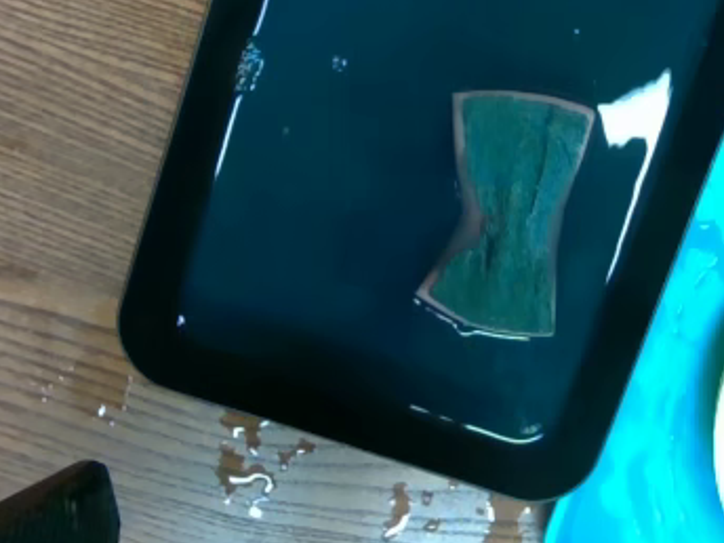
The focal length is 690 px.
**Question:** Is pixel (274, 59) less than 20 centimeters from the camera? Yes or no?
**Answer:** no

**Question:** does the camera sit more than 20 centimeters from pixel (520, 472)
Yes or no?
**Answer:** yes

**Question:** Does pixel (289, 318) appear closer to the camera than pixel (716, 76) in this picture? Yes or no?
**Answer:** no

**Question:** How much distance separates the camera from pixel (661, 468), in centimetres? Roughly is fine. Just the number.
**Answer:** 29

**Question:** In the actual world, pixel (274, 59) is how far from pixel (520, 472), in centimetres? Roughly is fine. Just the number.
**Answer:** 20

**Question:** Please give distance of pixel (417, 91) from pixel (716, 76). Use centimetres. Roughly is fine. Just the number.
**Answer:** 12

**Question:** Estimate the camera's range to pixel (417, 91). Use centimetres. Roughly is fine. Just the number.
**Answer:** 27

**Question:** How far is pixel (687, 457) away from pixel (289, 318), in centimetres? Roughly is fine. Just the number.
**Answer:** 18

